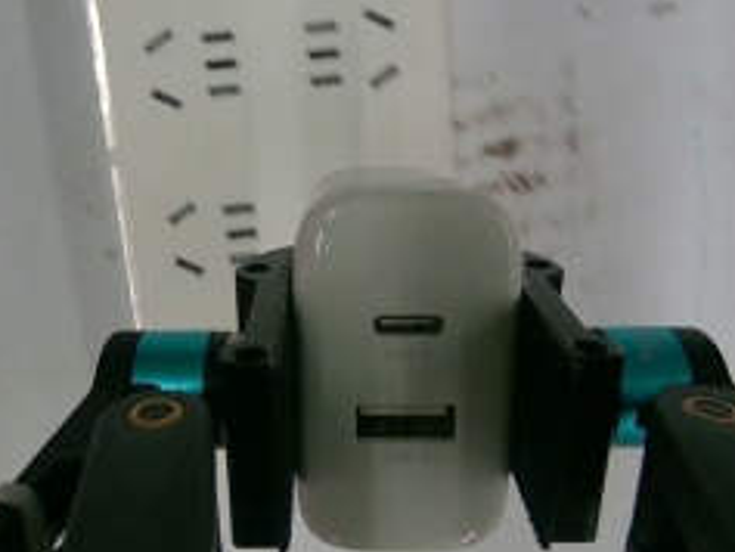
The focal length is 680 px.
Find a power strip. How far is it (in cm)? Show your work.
Location: (271, 4)
Edges: (103, 116), (446, 92)
Size in pixels = √((446 - 103)² + (116 - 92)²) = 344 px
True size ≈ 8.5 cm
Depth = focal length · true size / size in pixels = 680 · 8.5 / 344 = 16.8 cm
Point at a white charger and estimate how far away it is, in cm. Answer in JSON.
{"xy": [407, 277], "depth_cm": 8.9}
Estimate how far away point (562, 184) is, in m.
0.203
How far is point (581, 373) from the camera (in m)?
0.078
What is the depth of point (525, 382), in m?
0.091
